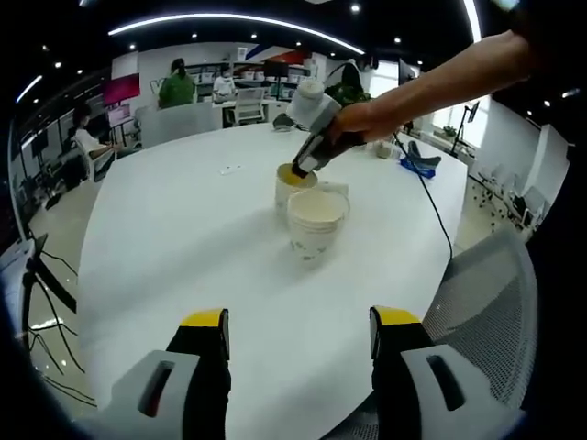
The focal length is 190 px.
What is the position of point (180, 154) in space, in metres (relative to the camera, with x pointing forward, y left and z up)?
(0.649, 0.486, 0.265)

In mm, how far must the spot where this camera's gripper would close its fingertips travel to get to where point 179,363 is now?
89

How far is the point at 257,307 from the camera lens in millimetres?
238

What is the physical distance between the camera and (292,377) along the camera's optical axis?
168mm

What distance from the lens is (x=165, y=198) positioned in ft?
1.34

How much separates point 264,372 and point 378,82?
20.627ft

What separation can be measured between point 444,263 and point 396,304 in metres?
0.18

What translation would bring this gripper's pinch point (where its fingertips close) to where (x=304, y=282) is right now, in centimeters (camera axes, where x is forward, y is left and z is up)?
(15.4, -1.0, -4.4)

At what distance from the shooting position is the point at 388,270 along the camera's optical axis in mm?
305

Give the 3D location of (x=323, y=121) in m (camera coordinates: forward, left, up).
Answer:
(0.273, -0.037, 0.153)

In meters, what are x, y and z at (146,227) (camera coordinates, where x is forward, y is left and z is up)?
(0.321, 0.330, -0.018)

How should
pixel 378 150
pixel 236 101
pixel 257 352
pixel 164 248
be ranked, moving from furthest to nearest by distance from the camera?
pixel 236 101 > pixel 378 150 > pixel 164 248 > pixel 257 352

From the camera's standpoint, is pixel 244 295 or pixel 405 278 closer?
pixel 244 295

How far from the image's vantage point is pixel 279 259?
1.010 ft

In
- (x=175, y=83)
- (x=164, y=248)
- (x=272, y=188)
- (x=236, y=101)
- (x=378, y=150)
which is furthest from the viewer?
(x=236, y=101)

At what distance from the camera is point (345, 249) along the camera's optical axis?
0.34m

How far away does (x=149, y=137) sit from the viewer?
715mm

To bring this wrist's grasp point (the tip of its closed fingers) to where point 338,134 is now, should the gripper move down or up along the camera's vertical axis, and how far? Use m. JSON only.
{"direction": "up", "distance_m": 0.188}

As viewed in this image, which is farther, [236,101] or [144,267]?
[236,101]

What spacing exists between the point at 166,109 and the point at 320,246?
107.6cm

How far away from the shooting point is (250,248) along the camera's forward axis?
1.047 ft

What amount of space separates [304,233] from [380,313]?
173mm

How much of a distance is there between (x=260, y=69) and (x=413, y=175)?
5069mm

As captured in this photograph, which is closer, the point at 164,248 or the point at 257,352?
the point at 257,352

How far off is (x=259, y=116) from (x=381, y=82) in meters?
4.13

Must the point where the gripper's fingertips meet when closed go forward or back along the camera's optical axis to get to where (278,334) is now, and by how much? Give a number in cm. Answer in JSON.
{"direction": "forward", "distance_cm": 8.8}

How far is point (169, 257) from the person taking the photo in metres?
0.28
